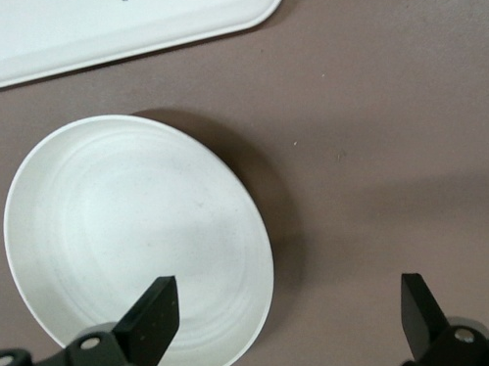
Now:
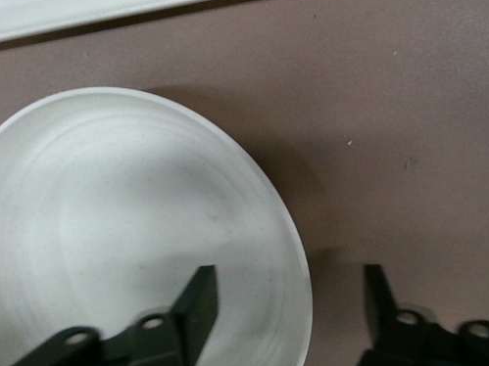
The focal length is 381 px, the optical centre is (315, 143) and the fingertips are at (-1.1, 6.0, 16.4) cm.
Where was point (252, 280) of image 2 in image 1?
[232, 248]
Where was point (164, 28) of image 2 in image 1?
[150, 64]
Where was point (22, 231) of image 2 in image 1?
[55, 224]
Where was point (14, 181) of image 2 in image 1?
[46, 187]
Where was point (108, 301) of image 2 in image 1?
[126, 272]
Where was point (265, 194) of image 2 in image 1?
[235, 185]
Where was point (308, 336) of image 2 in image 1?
[270, 295]
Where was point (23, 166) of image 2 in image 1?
[52, 175]
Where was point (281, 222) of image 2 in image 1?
[249, 206]
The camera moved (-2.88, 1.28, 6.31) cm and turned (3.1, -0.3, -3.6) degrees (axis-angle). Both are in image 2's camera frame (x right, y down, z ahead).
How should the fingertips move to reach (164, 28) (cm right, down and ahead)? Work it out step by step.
Same point in image 1: (150, 64)
Lens distortion: small
Corrected for the turn = (150, 64) rotated by (-3.1, 0.3, 3.6) degrees = (159, 75)
Disparity in y = 75 − 28 = 47 px
Pixels from centre = 75 − 143 = -68 px
Depth = (focal length × move down − pixels from centre × move ahead) ÷ disparity = (381 × 1.28 − (-68) × 6.31) ÷ 47 = (487.68 − (-429.08)) ÷ 47 = 916.76 ÷ 47 = 19.5 cm
Right of the camera = (x − centre x) × depth ÷ focal length = (164 − 315) × 19.5 ÷ 381 = -7.7 cm
Down from the camera = (y − centre y) × depth ÷ focal length = (28 − 143) × 19.5 ÷ 381 = -5.9 cm
From the fingertips = (right, down, depth) − fingertips = (-7.7, -5.9, 19.5) − (-1.1, 6.0, 16.4) = (-6.6, -11.9, 3.1) cm
Is that point where the fingertips would close? no
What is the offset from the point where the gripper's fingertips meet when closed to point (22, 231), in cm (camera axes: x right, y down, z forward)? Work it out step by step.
Same point in image 1: (55, 224)
Lens distortion: small
Corrected for the turn = (55, 224) rotated by (-3.1, 0.3, 3.6) degrees = (50, 229)
Disparity in x = 50 − 22 = 28 px
Pixels from centre = 50 − 315 = -265 px
Depth = (focal length × move right − pixels from centre × move ahead) ÷ disparity = (381 × (-2.88) − (-265) × 6.31) ÷ 28 = (-1097.28 − (-1672.15)) ÷ 28 = 574.87 ÷ 28 = 20.5 cm
Right of the camera ≈ -16.0 cm
Down from the camera ≈ 4.8 cm
From the fingertips = (right, down, depth) − fingertips = (-16.0, 4.8, 20.5) − (-1.1, 6.0, 16.4) = (-14.9, -1.2, 4.1) cm
Is that point where the fingertips would close? no
